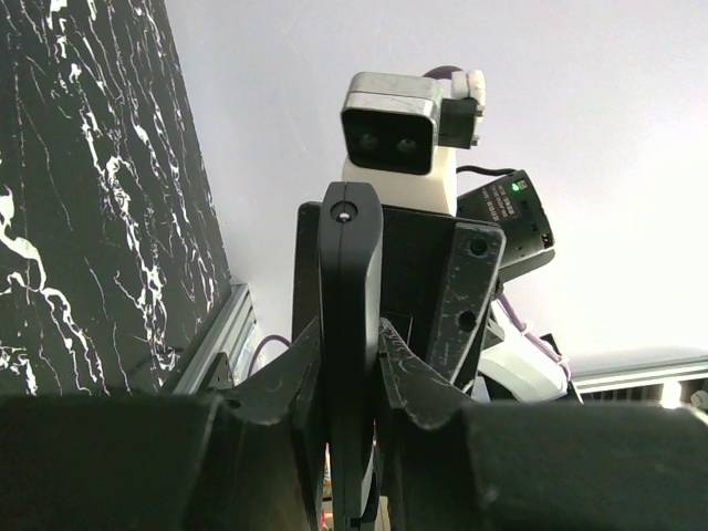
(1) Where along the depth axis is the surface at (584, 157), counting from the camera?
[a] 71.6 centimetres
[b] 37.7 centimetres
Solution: a
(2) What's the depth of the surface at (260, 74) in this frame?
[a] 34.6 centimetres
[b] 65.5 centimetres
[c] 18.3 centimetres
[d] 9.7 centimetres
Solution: b
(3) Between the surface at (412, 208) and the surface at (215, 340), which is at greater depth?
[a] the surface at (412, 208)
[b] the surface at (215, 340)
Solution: b
